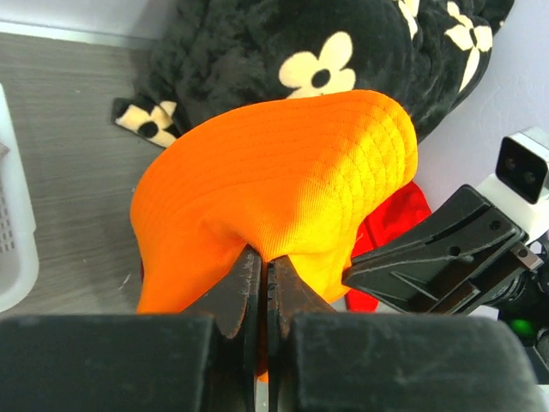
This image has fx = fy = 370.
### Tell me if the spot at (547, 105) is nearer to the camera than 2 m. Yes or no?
yes

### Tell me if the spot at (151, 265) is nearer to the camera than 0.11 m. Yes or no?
no

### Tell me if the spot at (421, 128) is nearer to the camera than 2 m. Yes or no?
yes

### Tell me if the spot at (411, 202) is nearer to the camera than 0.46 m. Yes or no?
no

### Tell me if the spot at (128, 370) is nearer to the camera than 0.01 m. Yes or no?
no

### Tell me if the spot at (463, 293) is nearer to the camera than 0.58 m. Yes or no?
yes

